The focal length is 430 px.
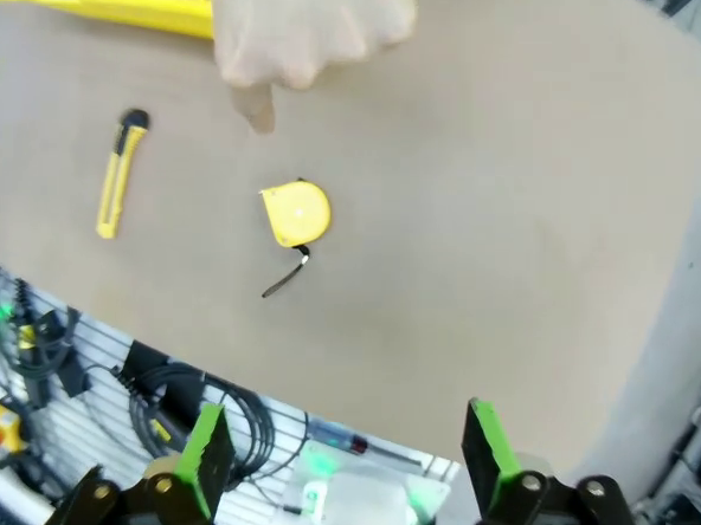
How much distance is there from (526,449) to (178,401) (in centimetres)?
49.4

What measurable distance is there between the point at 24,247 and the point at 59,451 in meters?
0.47

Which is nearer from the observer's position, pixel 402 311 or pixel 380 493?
pixel 402 311

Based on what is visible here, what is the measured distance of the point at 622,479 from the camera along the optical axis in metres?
1.43

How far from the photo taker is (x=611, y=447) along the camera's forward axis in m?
1.41

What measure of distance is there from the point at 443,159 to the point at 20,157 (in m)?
0.52

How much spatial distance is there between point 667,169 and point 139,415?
2.683ft

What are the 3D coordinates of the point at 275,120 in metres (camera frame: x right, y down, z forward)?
(-0.073, -0.140, 0.403)

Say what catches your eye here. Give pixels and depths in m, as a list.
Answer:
- yellow tape measure (294, 213): 0.397 m
- yellow-and-black utility knife (120, 175): 0.415 m

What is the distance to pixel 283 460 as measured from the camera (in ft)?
2.02

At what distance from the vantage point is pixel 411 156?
40.5 centimetres

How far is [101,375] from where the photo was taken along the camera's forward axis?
0.62m

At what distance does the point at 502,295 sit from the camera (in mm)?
419

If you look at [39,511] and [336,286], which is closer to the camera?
[336,286]

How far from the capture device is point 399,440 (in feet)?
1.47

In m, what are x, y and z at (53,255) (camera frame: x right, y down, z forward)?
(-0.365, -0.012, 0.443)

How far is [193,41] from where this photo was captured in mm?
399

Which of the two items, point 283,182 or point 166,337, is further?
point 166,337
